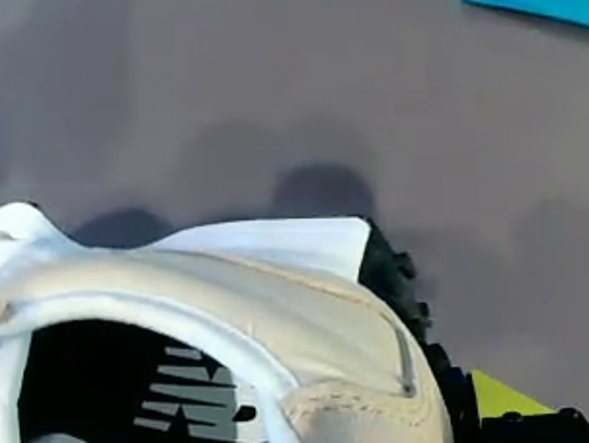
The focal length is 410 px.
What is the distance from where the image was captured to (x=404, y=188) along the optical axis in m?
0.277

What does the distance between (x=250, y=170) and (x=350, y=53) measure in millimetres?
106

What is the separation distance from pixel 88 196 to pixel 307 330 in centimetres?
27.9

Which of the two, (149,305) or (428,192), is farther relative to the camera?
(428,192)

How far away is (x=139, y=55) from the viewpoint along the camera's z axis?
0.928ft

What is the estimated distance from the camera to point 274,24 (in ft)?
0.892

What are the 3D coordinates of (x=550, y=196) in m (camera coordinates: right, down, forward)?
(0.193, -0.020, 0.268)

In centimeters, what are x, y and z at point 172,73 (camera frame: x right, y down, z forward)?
(-9.6, -10.4, 28.2)

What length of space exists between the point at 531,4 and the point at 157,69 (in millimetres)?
282

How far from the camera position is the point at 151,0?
0.911ft

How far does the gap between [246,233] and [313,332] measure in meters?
0.056

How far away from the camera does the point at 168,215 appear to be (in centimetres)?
29.3

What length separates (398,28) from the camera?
264 millimetres

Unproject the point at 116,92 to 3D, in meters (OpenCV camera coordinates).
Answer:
(-0.145, -0.094, 0.287)

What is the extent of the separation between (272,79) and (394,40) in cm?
9.0

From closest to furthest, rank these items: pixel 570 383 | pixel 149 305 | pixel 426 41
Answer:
pixel 149 305 < pixel 426 41 < pixel 570 383

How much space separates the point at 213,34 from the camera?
10.88 inches

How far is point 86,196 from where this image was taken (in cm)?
29.8

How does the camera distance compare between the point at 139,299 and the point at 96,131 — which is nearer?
the point at 139,299

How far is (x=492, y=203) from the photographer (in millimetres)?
273

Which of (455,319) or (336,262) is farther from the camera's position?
(455,319)

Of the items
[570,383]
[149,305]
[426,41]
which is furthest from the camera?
[570,383]

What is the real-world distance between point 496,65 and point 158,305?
0.922 ft
